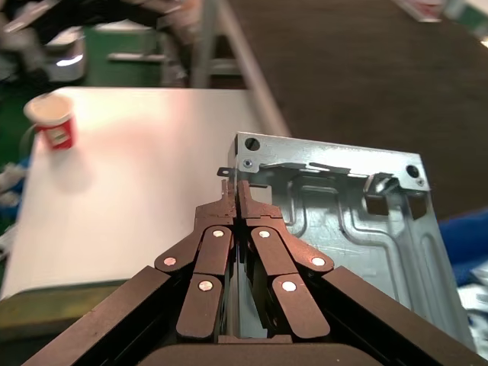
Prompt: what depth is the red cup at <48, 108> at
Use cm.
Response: 67.8 centimeters

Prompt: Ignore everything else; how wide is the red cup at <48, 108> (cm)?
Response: 7.7 centimeters

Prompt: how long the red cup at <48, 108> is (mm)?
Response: 117 millimeters

